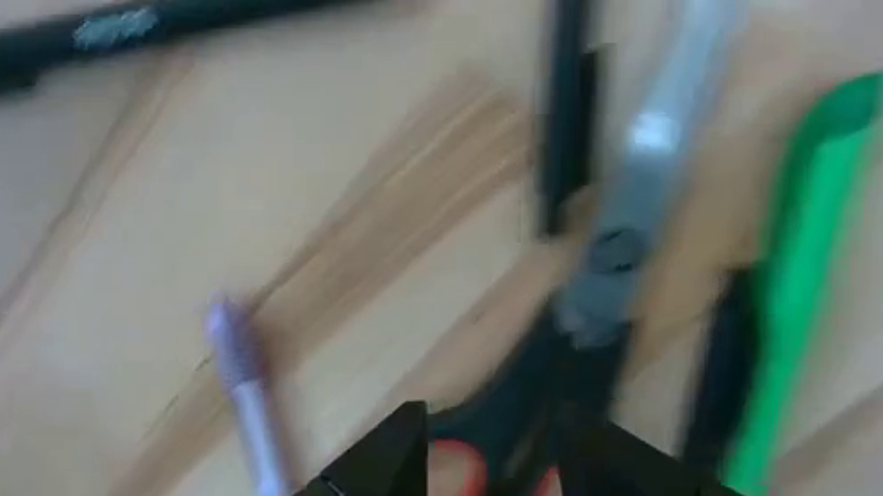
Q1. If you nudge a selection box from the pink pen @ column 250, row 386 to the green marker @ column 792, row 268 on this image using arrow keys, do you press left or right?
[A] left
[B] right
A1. [B] right

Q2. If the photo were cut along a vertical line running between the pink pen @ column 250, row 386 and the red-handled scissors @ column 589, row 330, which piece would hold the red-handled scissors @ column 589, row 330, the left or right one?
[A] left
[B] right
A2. [B] right

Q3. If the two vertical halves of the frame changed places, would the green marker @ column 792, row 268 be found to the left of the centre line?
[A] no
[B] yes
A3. [B] yes

